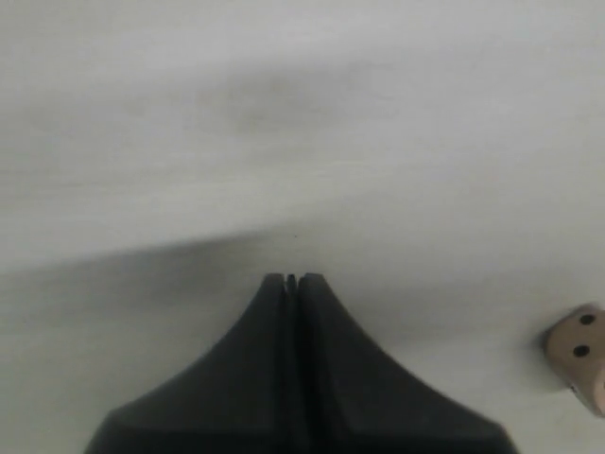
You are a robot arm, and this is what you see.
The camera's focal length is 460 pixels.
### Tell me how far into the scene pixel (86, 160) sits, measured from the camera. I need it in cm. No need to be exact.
Approximately 17 centimeters.

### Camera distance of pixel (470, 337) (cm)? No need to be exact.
Close to 19 centimeters.

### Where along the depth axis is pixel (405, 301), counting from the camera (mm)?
It's about 186 millimeters away.

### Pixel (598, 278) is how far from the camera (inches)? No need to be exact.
I'd say 7 inches.

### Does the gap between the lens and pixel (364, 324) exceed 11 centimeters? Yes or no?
yes

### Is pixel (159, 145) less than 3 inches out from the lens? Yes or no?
no

